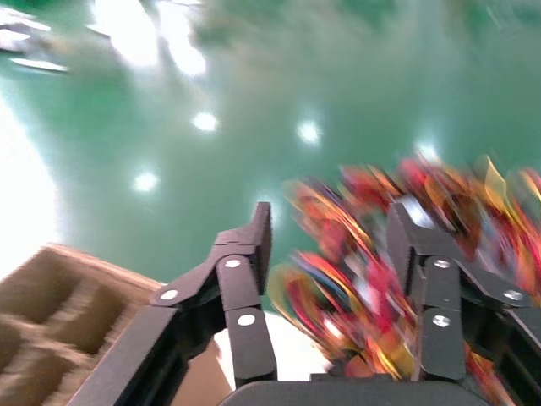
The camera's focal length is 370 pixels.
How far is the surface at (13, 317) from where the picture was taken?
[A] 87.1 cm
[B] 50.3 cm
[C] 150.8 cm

B

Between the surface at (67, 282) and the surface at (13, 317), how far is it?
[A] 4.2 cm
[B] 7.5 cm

B

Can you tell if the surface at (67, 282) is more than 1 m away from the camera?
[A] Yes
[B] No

B

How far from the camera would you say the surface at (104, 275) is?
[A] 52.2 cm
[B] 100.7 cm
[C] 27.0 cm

A

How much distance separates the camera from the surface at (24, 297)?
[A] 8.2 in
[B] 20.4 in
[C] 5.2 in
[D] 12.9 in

B

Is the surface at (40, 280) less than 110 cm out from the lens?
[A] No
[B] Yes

B

